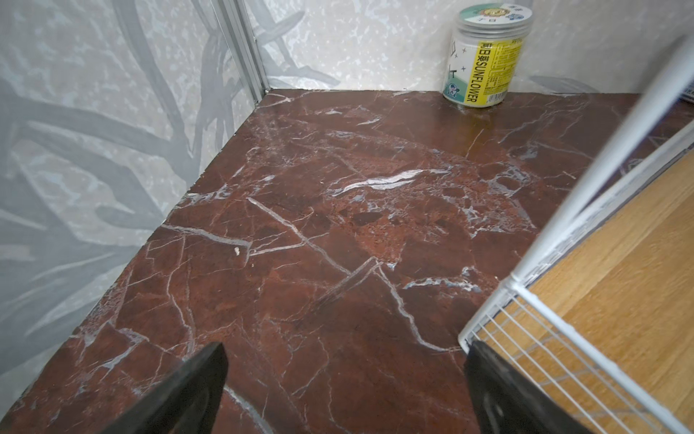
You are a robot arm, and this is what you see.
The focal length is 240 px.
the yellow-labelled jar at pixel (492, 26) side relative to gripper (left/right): right
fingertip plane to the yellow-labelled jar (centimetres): 25.6
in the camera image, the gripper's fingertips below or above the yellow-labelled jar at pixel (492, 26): below
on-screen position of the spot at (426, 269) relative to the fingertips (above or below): above
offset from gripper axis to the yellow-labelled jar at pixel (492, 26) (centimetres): 15.8 right, then 14.1 up
